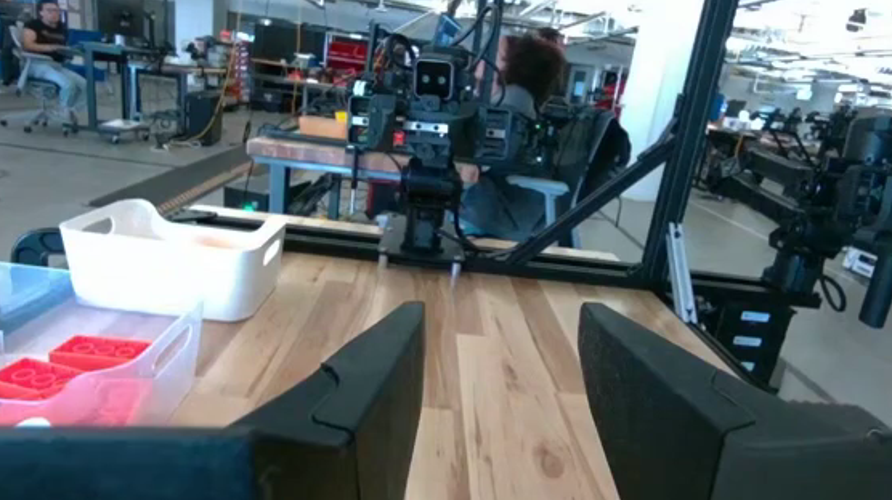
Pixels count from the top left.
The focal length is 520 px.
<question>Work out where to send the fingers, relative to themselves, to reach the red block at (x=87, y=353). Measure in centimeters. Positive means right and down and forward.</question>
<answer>[-30.0, +16.2, +24.4]</answer>
